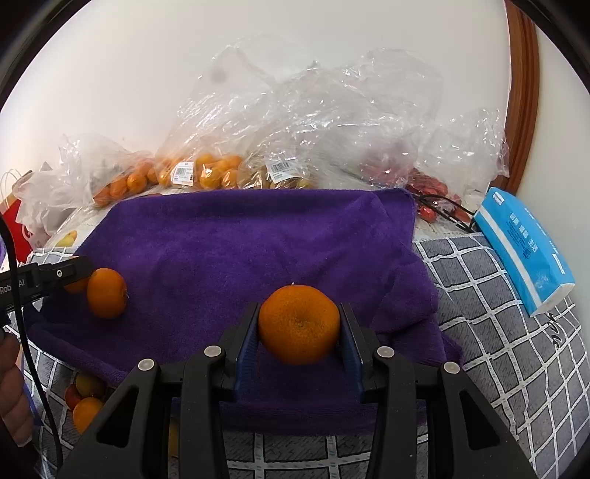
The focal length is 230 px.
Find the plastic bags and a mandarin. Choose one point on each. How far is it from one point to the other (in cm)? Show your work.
Plastic bags: pixel (332, 129), depth: about 23.7 cm
Mandarin: pixel (298, 324), depth: about 9.4 cm
Offset across the image: about 17.8 cm
Depth offset = 23.7 - 9.4 = 14.3 cm
Distance = sqrt(offset across the image^2 + depth offset^2) = sqrt(17.8^2 + 14.3^2) = 22.8 cm
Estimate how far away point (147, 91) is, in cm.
28.2
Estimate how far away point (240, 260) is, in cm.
20.0
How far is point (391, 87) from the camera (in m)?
0.15
